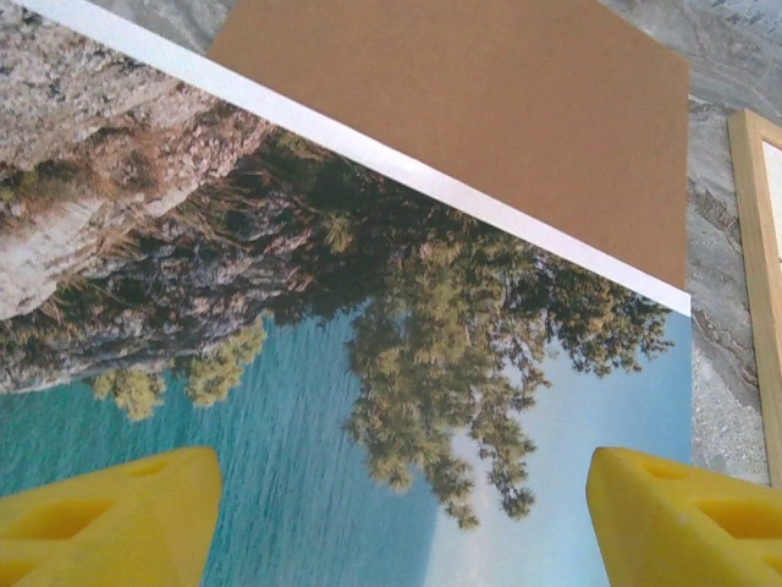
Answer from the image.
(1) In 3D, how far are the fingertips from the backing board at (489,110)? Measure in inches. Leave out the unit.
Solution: 9.6
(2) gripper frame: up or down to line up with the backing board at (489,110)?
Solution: up
